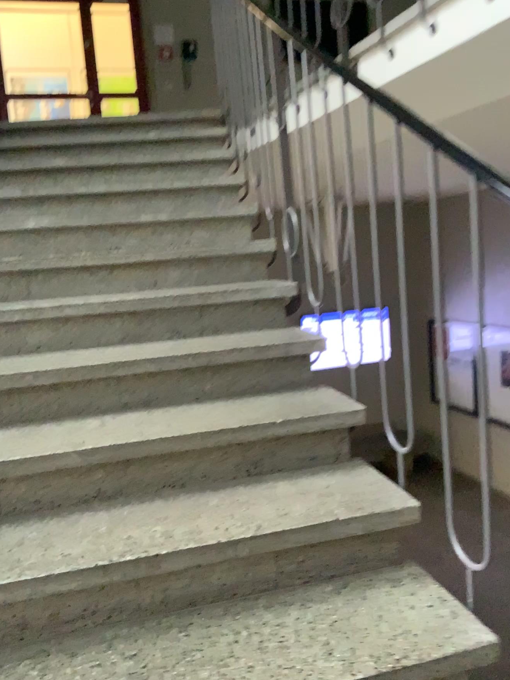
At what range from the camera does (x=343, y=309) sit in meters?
1.79

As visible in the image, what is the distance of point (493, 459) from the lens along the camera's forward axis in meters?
1.18

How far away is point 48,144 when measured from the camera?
3.45 m

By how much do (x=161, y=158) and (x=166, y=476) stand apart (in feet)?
7.09

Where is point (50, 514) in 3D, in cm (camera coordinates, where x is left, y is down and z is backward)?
(50, 43, -152)

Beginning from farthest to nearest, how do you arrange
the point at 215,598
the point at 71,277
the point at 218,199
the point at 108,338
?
the point at 218,199
the point at 71,277
the point at 108,338
the point at 215,598

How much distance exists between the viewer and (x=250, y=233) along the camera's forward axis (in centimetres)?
264

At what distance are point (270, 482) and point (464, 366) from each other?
63 cm

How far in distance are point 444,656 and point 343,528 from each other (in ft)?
1.07

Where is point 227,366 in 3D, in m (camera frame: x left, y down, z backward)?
(0.09, 0.08, -1.93)

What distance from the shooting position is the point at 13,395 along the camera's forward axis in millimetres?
1823

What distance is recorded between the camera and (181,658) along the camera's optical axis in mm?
1181

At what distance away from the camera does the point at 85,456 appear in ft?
5.10

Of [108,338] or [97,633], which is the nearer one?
[97,633]

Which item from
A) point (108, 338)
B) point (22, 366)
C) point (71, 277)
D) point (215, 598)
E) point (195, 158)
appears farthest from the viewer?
point (195, 158)

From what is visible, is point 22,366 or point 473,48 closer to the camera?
point 22,366

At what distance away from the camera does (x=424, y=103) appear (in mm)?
2740

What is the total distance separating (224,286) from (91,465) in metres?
0.88

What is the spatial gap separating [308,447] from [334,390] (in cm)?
25

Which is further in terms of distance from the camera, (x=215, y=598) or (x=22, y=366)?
(x=22, y=366)

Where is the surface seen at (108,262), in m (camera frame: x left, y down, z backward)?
(0.56, -0.30, -2.37)

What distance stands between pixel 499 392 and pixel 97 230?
1871mm

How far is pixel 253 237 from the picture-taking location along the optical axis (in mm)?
2614
